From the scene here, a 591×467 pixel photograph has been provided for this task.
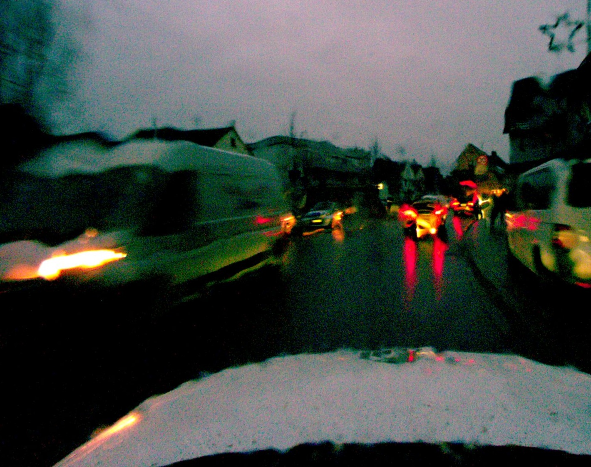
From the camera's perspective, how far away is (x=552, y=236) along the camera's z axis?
455 centimetres

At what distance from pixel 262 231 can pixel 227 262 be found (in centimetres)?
160

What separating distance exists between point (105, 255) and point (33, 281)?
0.61m

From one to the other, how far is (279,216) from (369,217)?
81.3ft

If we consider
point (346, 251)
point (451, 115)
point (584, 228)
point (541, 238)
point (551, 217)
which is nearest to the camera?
point (584, 228)

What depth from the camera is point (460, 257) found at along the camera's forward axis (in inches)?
398

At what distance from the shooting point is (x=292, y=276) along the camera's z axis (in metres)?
8.44

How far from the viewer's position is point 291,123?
21334mm

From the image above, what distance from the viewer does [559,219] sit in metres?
4.44

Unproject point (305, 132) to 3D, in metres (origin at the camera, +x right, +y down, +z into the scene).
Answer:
(0.59, -5.24, 21.38)

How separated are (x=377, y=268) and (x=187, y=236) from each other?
15.1 ft

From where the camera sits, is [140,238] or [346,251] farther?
[346,251]

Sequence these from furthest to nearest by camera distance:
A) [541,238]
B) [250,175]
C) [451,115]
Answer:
[451,115] > [250,175] > [541,238]

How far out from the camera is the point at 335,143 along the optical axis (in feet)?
237

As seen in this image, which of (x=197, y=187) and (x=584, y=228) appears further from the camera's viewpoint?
(x=197, y=187)

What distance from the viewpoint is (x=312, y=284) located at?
7.52m

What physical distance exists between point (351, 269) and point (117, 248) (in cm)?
531

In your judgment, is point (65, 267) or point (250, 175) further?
point (250, 175)

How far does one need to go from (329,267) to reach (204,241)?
11.7ft

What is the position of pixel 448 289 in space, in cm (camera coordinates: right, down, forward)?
(255, 95, 649)

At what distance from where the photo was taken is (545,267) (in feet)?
16.0

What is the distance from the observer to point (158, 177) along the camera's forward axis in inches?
231

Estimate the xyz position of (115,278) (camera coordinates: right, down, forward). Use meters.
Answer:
(-1.79, 0.44, 4.75)
